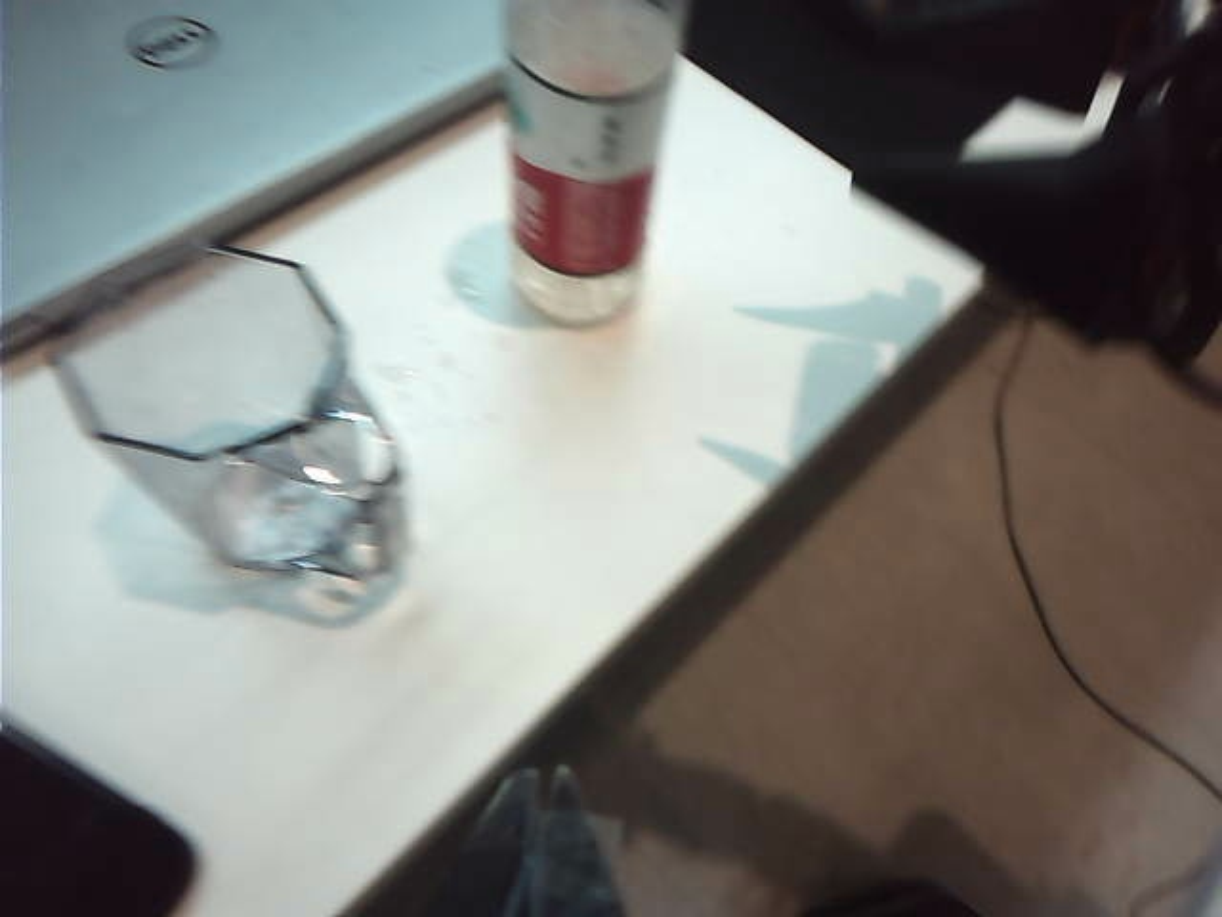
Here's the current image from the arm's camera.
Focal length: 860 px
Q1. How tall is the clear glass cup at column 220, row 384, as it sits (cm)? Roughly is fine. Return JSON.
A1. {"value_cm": 10}

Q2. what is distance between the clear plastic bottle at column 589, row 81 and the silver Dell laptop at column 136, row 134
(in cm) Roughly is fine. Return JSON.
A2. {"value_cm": 24}

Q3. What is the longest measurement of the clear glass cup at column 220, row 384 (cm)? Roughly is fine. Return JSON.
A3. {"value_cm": 11}

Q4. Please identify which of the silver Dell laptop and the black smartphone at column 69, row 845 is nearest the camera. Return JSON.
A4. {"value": "black smartphone"}

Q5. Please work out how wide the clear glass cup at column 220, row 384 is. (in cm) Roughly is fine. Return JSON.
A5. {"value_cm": 7}

